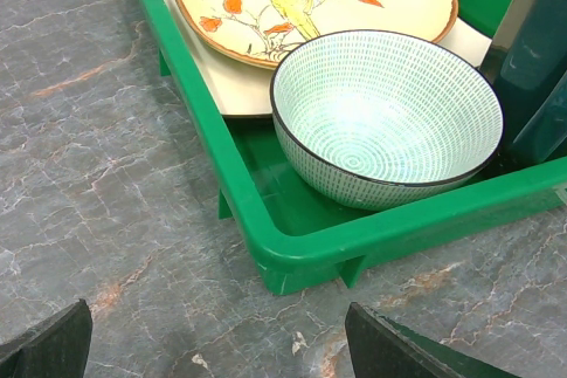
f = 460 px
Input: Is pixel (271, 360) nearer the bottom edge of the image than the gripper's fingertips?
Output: Yes.
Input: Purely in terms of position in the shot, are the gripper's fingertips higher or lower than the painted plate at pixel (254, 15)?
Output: Lower.
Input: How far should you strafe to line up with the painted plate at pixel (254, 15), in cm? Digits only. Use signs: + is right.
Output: 2.5
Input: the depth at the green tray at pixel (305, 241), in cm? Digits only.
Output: 17.5
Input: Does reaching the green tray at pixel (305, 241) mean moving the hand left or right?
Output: right
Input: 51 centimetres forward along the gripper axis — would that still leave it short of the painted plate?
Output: No.
